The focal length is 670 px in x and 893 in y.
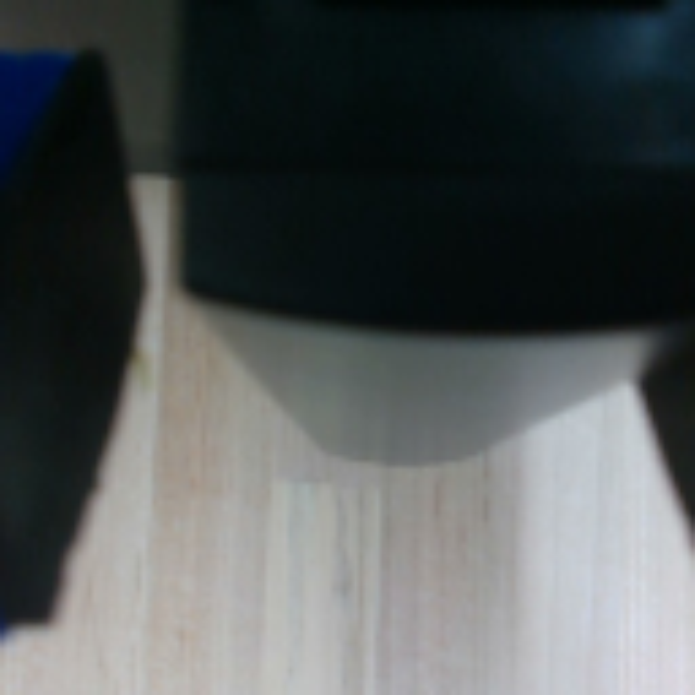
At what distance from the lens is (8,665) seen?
197 millimetres

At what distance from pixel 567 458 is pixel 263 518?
0.090m

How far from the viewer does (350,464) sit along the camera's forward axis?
0.649 ft

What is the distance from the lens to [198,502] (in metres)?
0.198

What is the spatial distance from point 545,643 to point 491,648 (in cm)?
1.5

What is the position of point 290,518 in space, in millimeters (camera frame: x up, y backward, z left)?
(-38, -197, 17)

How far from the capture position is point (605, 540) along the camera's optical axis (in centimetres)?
19.4

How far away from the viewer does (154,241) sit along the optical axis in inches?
7.94

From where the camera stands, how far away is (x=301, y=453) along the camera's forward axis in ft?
0.650

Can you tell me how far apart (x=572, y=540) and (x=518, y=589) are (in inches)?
0.74

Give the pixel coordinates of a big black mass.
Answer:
[409, 165]

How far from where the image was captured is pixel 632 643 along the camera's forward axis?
0.192m

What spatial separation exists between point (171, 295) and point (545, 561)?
0.124m

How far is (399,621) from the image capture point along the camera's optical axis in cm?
19.5

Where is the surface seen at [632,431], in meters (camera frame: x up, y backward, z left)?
(-0.019, -0.195, -0.082)
